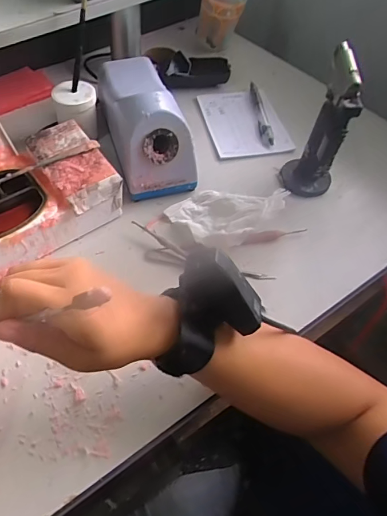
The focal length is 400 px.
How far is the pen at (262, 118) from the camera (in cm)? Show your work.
Opposite edges: (250, 82), (271, 147)
True size parallel to the image plane ≈ 10.0 cm
Apparent size = √((271 − 250)² + (147 − 82)²) = 68 px
Depth = focal length × true size ÷ apparent size = 400 × 10.0 ÷ 68 = 58.8 cm
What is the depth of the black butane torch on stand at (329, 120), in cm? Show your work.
Opposite edges: (353, 50), (289, 191)
True size parallel to the image plane ≈ 17.5 cm
Apparent size = √((353 − 289)² + (191 − 50)²) = 155 px
Depth = focal length × true size ÷ apparent size = 400 × 17.5 ÷ 155 = 45.2 cm
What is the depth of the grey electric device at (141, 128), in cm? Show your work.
Opposite edges: (128, 57), (169, 194)
True size parallel to the image plane ≈ 18.5 cm
Apparent size = √((169 − 128)² + (194 − 57)²) = 143 px
Depth = focal length × true size ÷ apparent size = 400 × 18.5 ÷ 143 = 51.7 cm
